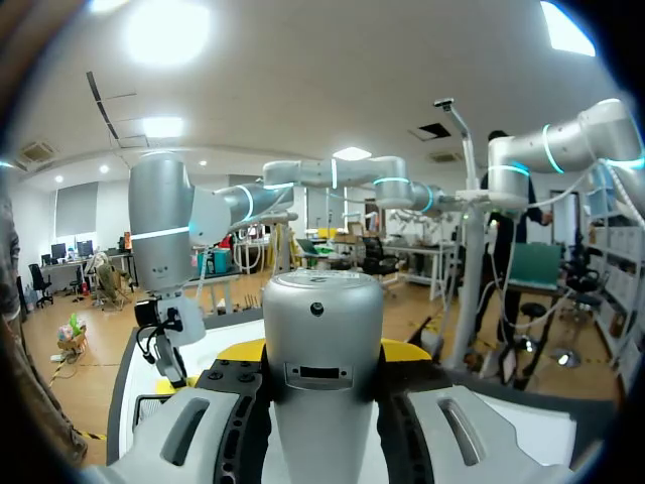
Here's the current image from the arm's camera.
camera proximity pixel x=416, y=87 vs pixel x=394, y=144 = pixel x=416, y=87
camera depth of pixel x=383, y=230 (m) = 5.7
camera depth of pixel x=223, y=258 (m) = 1.4
